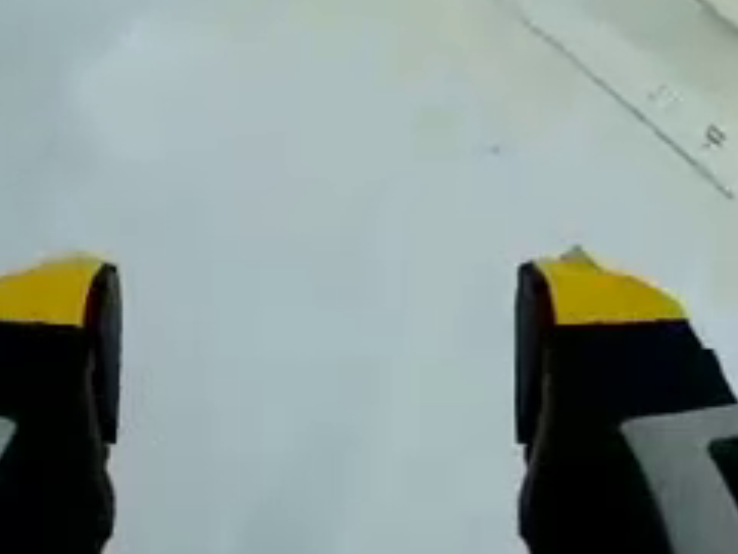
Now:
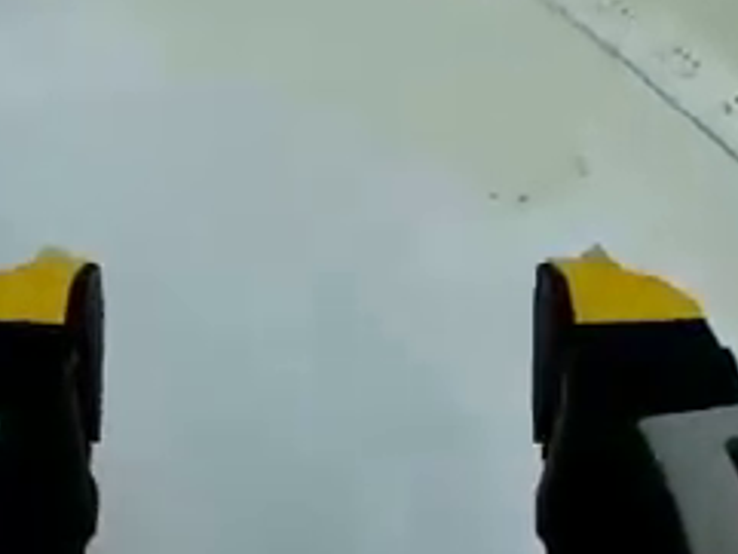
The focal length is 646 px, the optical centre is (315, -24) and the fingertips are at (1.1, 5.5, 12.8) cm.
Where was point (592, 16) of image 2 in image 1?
[556, 31]
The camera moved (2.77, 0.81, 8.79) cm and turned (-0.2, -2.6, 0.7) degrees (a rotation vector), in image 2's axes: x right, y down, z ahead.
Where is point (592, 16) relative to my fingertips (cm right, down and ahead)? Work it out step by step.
Match in image 1: (556, 31)
Lens distortion: too large to triangulate
Estimated depth ≈ 30.6 cm
Right of the camera ≈ 14.1 cm
Down from the camera ≈ 2.0 cm
Offset = (right, down, depth) - fingertips = (14.1, 2.0, 30.6) - (1.1, 5.5, 12.8) = (13.0, -3.5, 17.8) cm
Is that point where the fingertips would close? no
